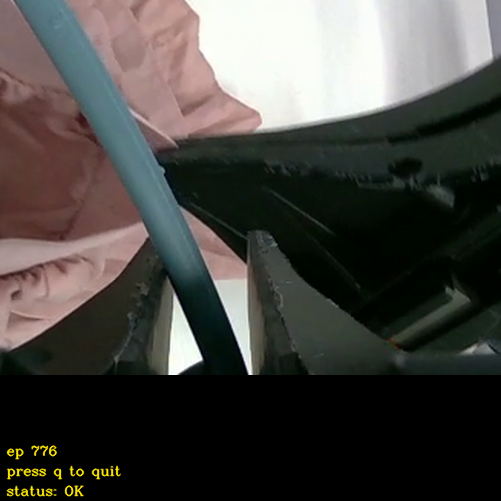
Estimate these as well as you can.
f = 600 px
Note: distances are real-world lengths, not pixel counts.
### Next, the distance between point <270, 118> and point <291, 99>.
Roughly 33 millimeters

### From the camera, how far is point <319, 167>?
Roughly 173 millimeters

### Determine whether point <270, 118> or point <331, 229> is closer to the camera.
Point <331, 229>

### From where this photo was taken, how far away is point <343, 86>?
Roughly 550 millimeters

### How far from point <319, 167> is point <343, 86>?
Roughly 392 millimeters

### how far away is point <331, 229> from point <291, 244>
Roughly 14 millimeters

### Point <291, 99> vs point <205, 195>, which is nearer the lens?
Point <205, 195>

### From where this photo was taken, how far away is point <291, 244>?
Roughly 190 millimeters

